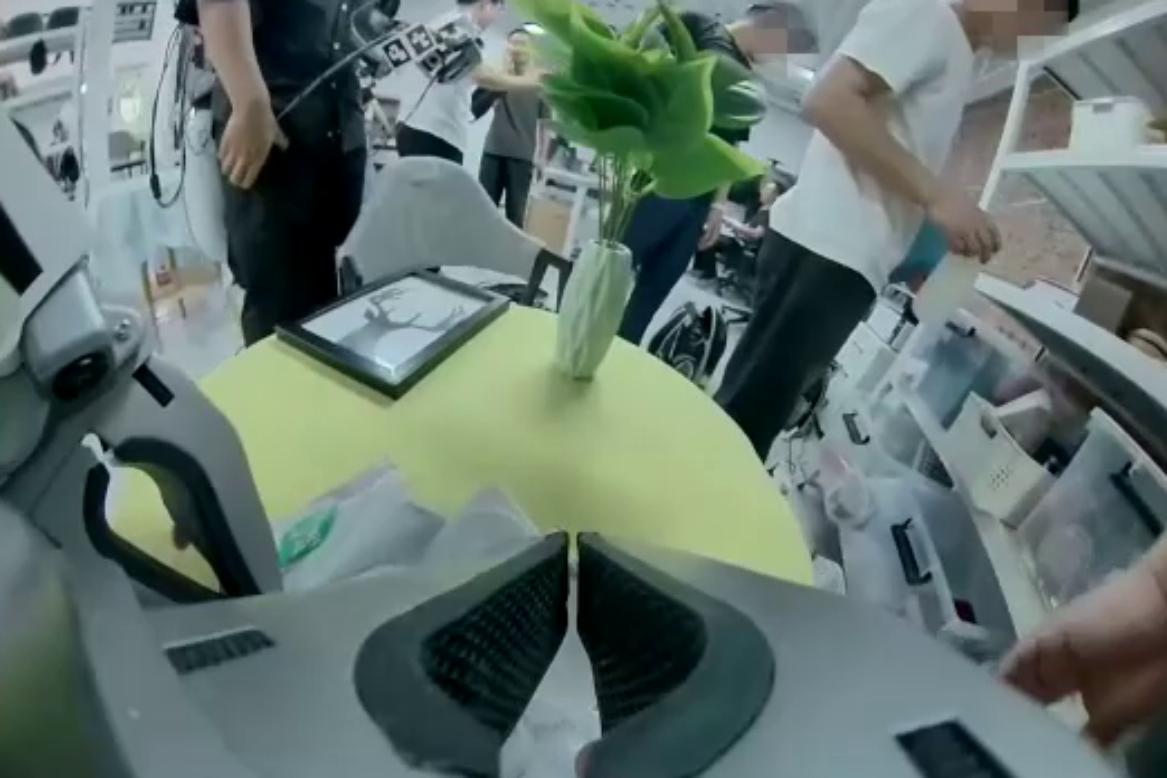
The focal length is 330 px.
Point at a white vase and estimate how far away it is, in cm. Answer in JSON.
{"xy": [595, 298], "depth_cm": 27.0}
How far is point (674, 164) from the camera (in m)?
0.206
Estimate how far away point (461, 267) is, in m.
0.840
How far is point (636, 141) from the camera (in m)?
0.165
